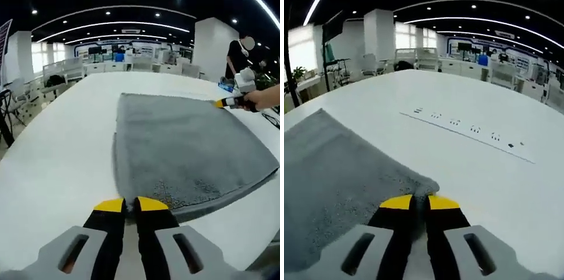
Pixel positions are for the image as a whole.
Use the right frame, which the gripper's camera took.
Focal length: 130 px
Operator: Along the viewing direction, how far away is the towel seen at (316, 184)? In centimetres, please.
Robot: Maybe 11.2 centimetres.
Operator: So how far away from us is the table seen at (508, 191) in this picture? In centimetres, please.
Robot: Close to 12.8 centimetres.
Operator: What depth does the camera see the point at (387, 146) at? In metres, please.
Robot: Approximately 0.186 metres.
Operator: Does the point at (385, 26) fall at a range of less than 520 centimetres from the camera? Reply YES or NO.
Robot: YES
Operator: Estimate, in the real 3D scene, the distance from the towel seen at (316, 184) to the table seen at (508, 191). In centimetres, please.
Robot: Around 23.3 centimetres, point to point.
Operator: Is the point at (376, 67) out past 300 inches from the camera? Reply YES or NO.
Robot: NO
